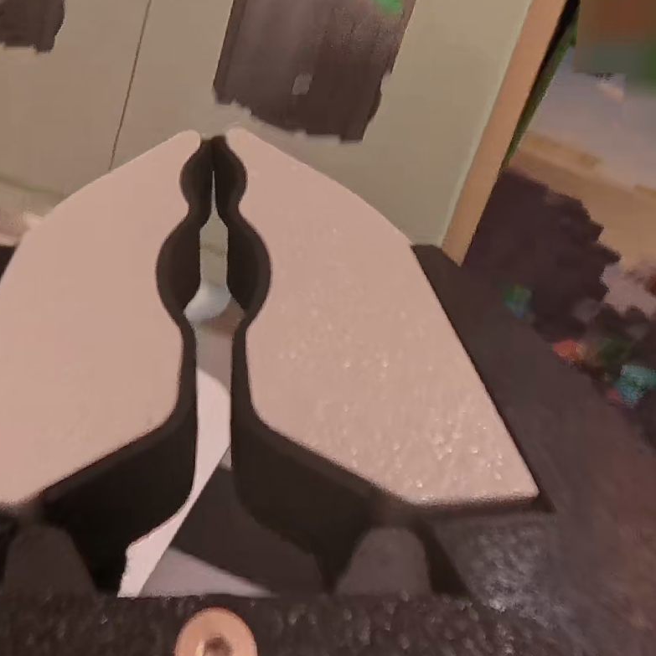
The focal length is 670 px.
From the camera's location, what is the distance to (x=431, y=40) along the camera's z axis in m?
0.170

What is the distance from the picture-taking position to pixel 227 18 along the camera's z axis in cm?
16.9

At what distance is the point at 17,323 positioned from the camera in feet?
0.260

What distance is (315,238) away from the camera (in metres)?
0.098

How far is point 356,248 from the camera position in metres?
0.097

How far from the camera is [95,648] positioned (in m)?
0.054

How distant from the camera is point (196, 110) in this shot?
0.588 feet

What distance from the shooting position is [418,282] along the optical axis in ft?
0.306
